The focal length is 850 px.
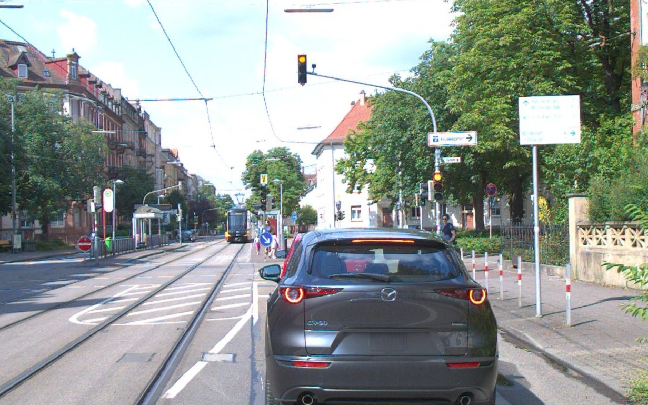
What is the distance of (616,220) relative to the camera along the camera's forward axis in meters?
18.6

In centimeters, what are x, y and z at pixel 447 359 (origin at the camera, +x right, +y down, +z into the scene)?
(87, 105, 594)

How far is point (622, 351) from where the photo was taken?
34.9ft

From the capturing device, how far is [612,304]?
594 inches

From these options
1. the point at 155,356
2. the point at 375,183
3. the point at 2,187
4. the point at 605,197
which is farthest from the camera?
the point at 375,183

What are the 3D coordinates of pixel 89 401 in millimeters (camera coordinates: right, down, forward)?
(-2108, 1708, 7634)

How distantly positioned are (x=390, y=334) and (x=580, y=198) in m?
15.9

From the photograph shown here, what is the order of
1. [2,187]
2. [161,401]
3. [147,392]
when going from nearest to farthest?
[161,401] → [147,392] → [2,187]

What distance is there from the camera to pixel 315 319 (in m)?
6.05

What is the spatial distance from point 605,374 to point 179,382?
4.58 metres

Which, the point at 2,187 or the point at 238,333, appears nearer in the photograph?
the point at 238,333

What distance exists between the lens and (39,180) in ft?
201

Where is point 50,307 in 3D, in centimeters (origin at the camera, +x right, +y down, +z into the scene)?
(-566, 207, 1764)

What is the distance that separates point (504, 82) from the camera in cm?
3264

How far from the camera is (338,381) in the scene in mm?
5906

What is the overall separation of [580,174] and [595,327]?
10040 mm

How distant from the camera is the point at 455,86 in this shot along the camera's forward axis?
36.2m

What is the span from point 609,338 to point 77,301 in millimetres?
12047

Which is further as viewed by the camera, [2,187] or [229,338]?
[2,187]

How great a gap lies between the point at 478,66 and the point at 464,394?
30.0 m

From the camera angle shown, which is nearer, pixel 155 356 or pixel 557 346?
pixel 155 356

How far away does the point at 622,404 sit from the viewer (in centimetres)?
790

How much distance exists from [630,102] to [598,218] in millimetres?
17773
